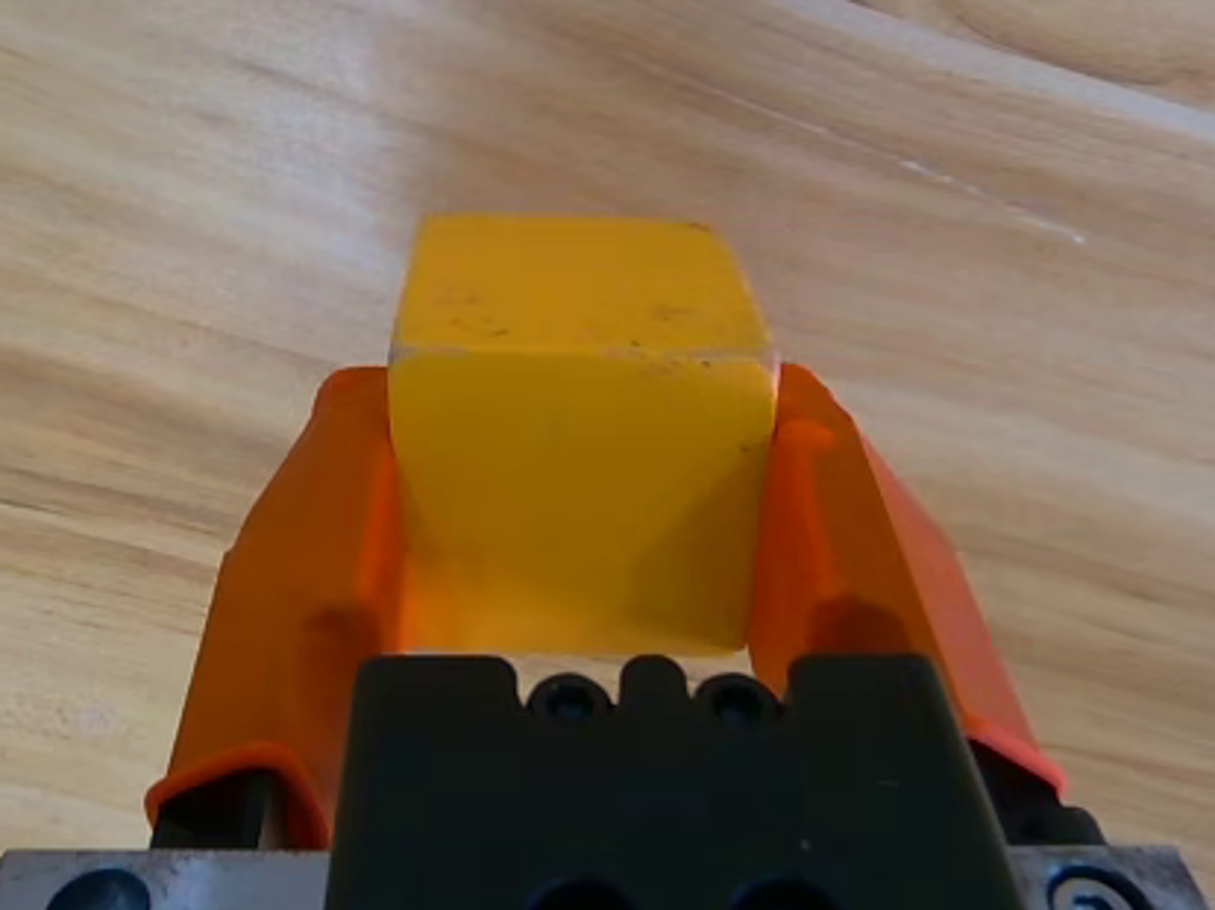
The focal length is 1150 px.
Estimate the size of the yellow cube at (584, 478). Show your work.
Physical size ≈ 5.2 cm
Endpoints: (584, 218), (584, 650)
Apparent size = 650 − 218 = 432 px
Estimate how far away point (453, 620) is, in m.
0.135
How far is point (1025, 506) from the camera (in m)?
0.196
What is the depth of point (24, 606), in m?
0.208
